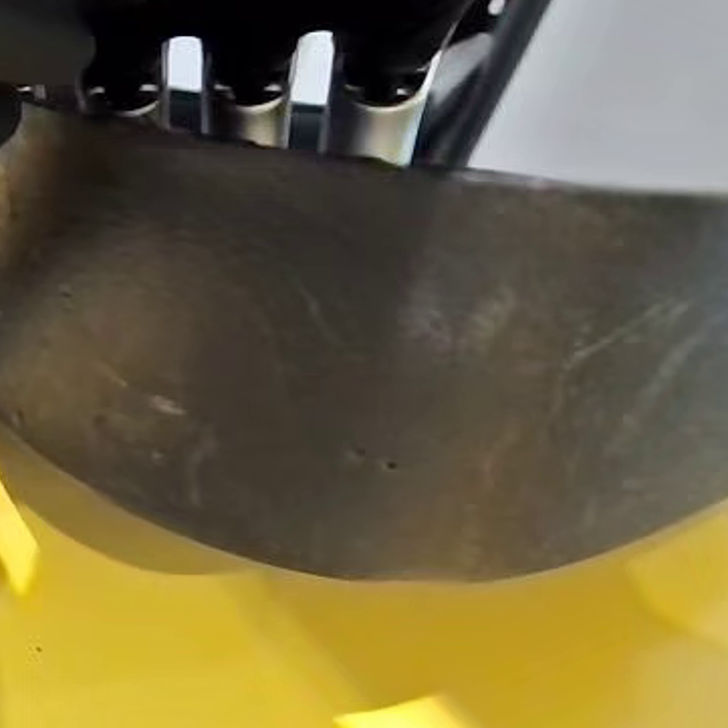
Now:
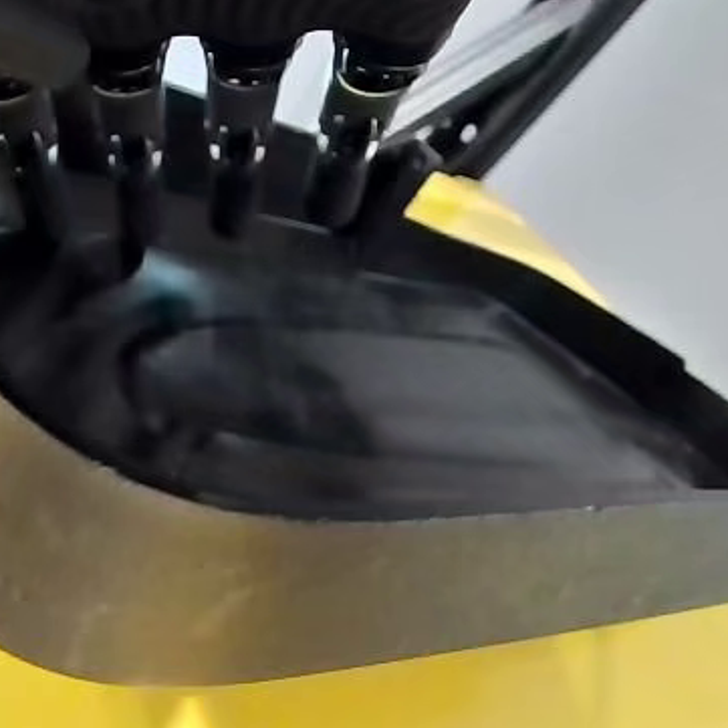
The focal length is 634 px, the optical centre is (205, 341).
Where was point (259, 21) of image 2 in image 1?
on the gripper
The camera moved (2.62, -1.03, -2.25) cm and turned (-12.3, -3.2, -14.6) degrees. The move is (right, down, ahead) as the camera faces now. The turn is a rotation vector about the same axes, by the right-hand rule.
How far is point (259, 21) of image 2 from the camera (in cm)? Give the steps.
Same point in image 1: it moves with the camera, so can't triangulate
Depth by eye ≈ 8.7 cm
